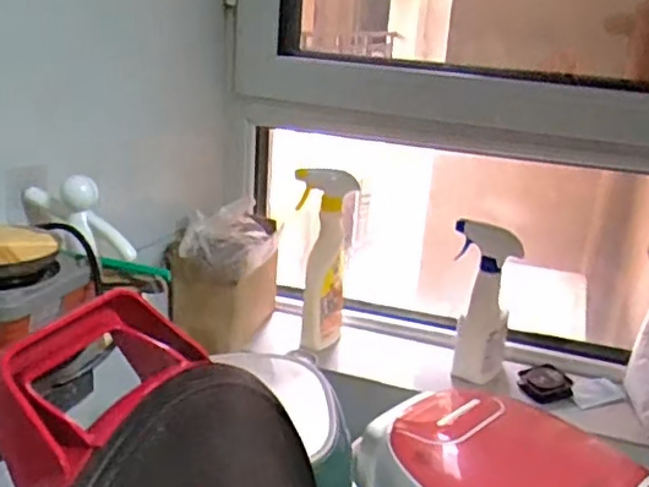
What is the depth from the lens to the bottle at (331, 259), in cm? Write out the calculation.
Edge pixels: (326, 168), (332, 346)
Actual span parallel to the image plane ≈ 26.0 cm
Span in pixels = sqrt((332 - 326)^2 + (346 - 168)^2) = 178 px
Focal length ≈ 690 px
Distance from the camera = focal length * actual span / span in pixels = 690 * 26.0 / 178 = 100.8 cm
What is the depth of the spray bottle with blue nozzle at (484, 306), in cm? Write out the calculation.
Edge pixels: (487, 222), (483, 385)
Actual span parallel to the image plane ≈ 22.6 cm
Span in pixels = sqrt((487 - 483)^2 + (385 - 222)^2) = 163 px
Distance from the camera = focal length * actual span / span in pixels = 690 * 22.6 / 163 = 95.7 cm
